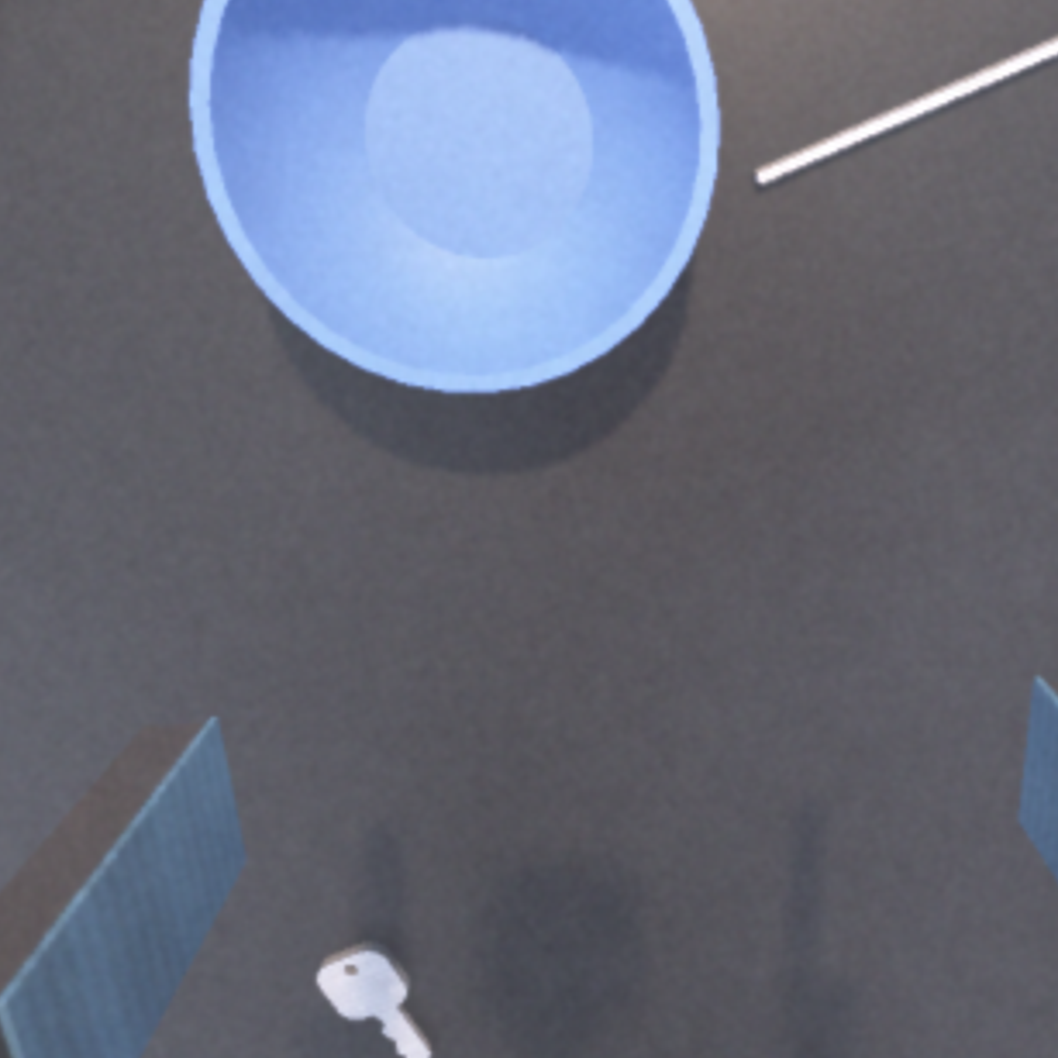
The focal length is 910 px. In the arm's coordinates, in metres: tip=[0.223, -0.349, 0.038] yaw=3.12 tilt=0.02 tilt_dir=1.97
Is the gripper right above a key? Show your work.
Key: at (373, 994)
Going straight down, the gripper lands at: (616, 474)
Gap right in the image ~ -0.071 m
Gap up in the image ~ -0.142 m
Image right, in the arm's axes = (cos(yaw), sin(yaw)) = (cos(3.12), sin(3.12)) = (-1.000, 0.022)
Image up, in the arm's axes = (-sin(yaw), cos(yaw)) = (-0.022, -1.000)
Move = gap right * image right + gap up * image up = -0.071 * (-1.000, 0.022) + (-0.142) * (-0.022, -1.000) = (0.074, 0.140) m
Target = tip + move = (0.223, -0.349) + (0.074, 0.140) = (0.297, -0.209) m
Distance to move = sqrt(0.074**2 + 0.140**2) = 0.158 m
Lined up (within 0.02 m)? 0.158 >= 0.02, so no
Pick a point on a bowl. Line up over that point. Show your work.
Bowl: at (453, 112)
Going straight down, the gripper lands at: (616, 474)
Gap right in the image ~ -0.029 m
Gap up in the image ~ 0.075 m
Image right, in the arm's axes = (cos(yaw), sin(yaw)) = (cos(3.12), sin(3.12)) = (-1.000, 0.022)
Image up, in the arm's axes = (-sin(yaw), cos(yaw)) = (-0.022, -1.000)
Move = gap right * image right + gap up * image up = -0.029 * (-1.000, 0.022) + 0.075 * (-0.022, -1.000) = (0.027, -0.076) m
Target = tip + move = (0.223, -0.349) + (0.027, -0.076) = (0.250, -0.425) m
Distance to move = sqrt(0.027**2 + (-0.076)**2) = 0.081 m
Lined up already (within 0.02 m)? 0.081 >= 0.02, so no
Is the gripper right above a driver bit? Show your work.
Driver bit: at (945, 94)
Going straight down, the gripper lands at: (616, 474)
Gap right in the image ~ 0.067 m
Gap up in the image ~ 0.075 m
Image right, in the arm's axes = (cos(yaw), sin(yaw)) = (cos(3.12), sin(3.12)) = (-1.000, 0.022)
Image up, in the arm's axes = (-sin(yaw), cos(yaw)) = (-0.022, -1.000)
Move = gap right * image right + gap up * image up = 0.067 * (-1.000, 0.022) + 0.075 * (-0.022, -1.000) = (-0.069, -0.074) m
Target = tip + move = (0.223, -0.349) + (-0.069, -0.074) = (0.154, -0.423) m
Distance to move = sqrt((-0.069)**2 + (-0.074)**2) = 0.101 m
Lined up (within 0.02 m)? 0.101 >= 0.02, so no
